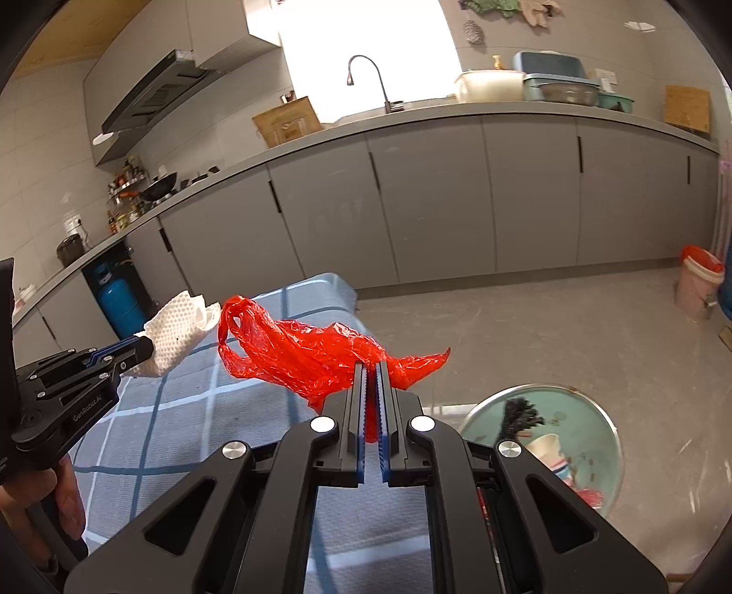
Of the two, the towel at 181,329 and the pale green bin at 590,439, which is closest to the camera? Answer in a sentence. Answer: Of the towel at 181,329 and the pale green bin at 590,439, the shallower in depth is the towel.
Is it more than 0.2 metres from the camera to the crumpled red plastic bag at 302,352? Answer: No
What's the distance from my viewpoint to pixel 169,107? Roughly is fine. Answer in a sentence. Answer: From where the picture was taken, pixel 169,107 is about 1.30 metres away.
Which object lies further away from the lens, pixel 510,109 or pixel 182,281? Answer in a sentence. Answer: Of pixel 510,109 and pixel 182,281, the one with the larger depth is pixel 182,281.
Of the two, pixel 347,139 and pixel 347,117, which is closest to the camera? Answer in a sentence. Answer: Of the two, pixel 347,139 and pixel 347,117, the one nearest the camera is pixel 347,139.
